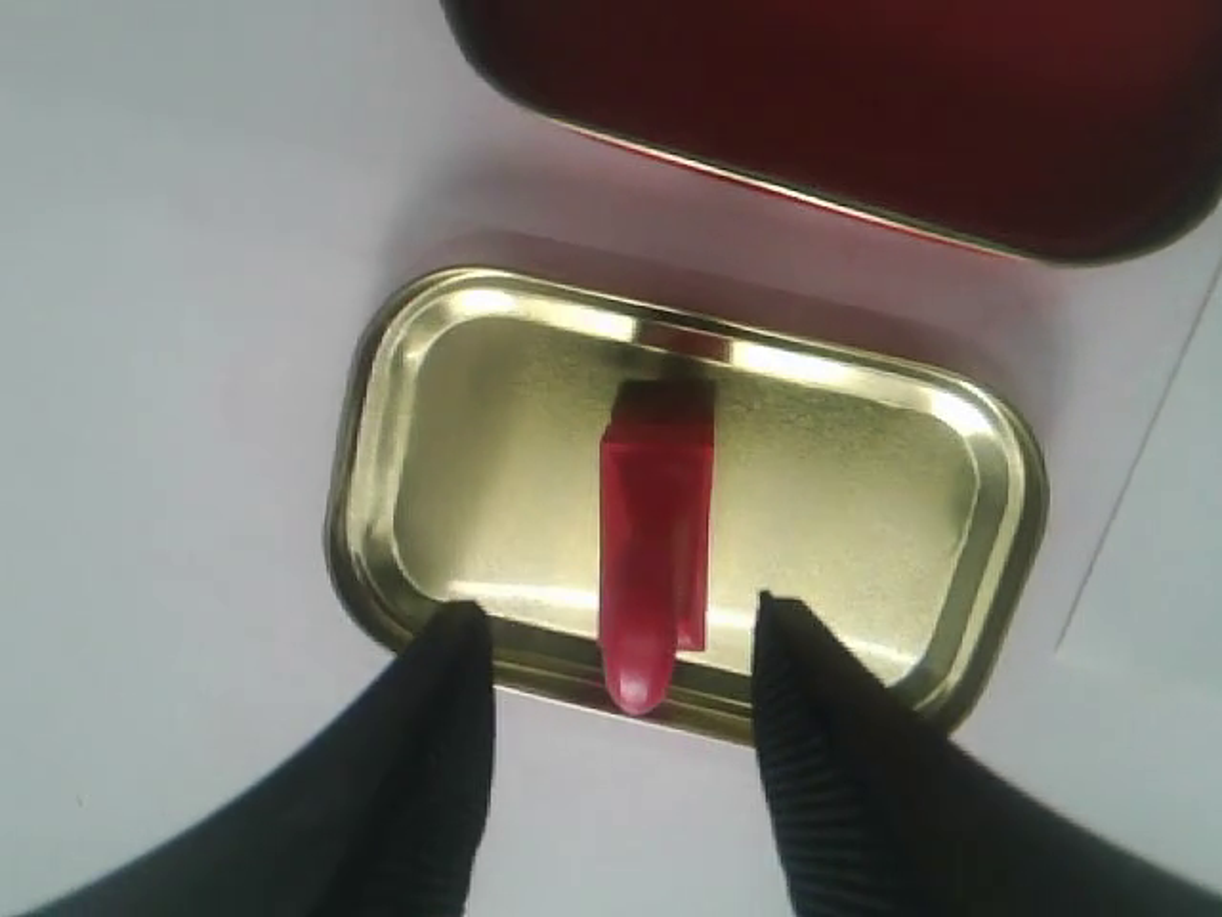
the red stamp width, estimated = 2 centimetres
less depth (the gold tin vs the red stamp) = The red stamp
